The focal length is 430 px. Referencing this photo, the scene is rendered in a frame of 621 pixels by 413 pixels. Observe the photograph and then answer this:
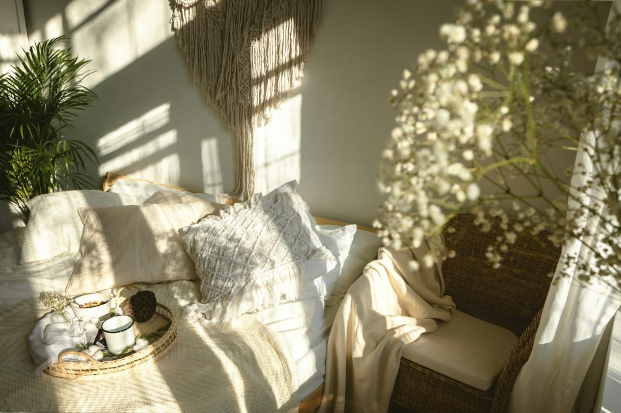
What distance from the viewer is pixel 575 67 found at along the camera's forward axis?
1688mm

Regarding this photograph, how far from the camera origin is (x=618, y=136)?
473 millimetres

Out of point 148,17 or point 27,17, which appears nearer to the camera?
point 148,17

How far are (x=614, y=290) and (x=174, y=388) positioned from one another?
1235mm

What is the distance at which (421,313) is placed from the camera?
186 centimetres

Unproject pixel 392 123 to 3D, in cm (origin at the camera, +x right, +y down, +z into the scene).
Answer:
(41, -42, 214)

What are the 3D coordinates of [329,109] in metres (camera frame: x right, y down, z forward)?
(0.10, -0.53, 2.33)

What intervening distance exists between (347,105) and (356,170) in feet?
1.14

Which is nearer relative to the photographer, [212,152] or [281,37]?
[281,37]

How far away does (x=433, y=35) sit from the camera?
193 cm

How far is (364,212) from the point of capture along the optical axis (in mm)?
2344

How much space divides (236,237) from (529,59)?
1.50 meters

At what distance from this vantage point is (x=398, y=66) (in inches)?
81.1

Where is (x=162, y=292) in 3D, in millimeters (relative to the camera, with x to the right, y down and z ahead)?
(-693, 401, 1993)

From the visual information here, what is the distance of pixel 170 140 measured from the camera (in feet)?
9.89

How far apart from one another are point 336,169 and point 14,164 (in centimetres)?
229

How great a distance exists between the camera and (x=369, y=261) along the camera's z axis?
2090 millimetres

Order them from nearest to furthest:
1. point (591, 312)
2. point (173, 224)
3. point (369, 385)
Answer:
point (591, 312)
point (369, 385)
point (173, 224)

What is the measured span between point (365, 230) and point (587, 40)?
1.27m

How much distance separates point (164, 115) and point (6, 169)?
1253 millimetres

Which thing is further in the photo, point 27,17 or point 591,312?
point 27,17

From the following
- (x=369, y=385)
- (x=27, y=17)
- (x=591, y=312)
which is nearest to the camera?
(x=591, y=312)

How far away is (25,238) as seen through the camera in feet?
7.43
